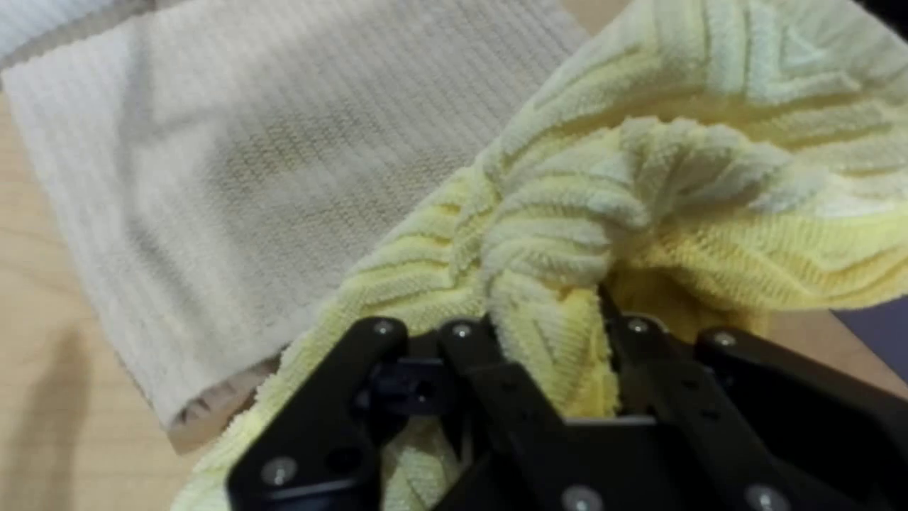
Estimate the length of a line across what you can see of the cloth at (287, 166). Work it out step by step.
Physical size ≈ 21.9 cm
Edges: (73, 256), (580, 44)
Apparent size = √((580 - 73)² + (256 - 44)²) = 550 px
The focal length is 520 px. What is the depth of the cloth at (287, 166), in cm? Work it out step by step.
Distance from the camera = focal length × physical size / apparent size = 520 × 21.9 / 550 = 20.7 cm
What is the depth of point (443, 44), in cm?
22.0
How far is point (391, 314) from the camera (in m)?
0.150
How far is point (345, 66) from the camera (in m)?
0.216
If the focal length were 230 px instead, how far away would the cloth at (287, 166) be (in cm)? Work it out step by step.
Distance from the camera = focal length × physical size / apparent size = 230 × 21.9 / 550 = 9.2 cm
